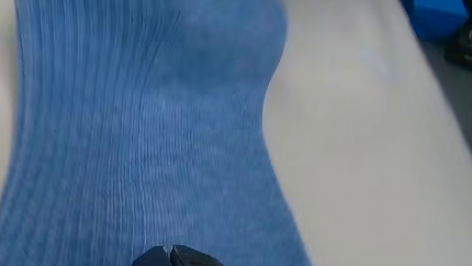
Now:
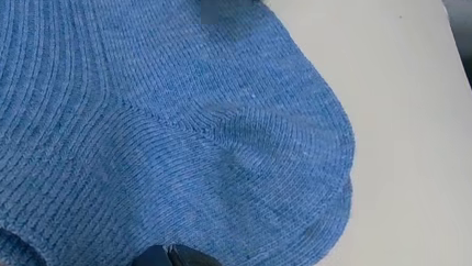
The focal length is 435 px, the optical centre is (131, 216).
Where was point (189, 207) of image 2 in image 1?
out of view
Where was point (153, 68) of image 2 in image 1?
hidden
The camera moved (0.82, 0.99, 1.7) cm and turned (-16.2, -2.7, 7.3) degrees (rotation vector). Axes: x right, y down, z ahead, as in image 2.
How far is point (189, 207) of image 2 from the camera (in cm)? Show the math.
In image 1: out of view, so can't triangulate
Depth ≈ 10.0 cm
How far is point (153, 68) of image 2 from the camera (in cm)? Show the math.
In image 1: hidden, so can't triangulate
Depth ≈ 11.6 cm
